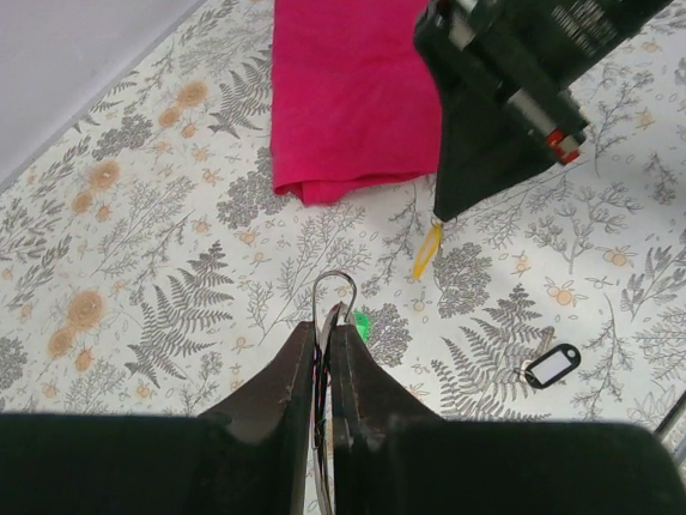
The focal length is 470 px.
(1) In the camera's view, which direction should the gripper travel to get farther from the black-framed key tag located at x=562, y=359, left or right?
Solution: Left
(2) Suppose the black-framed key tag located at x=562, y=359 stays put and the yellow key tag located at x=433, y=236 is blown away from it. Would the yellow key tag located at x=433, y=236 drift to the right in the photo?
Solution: No
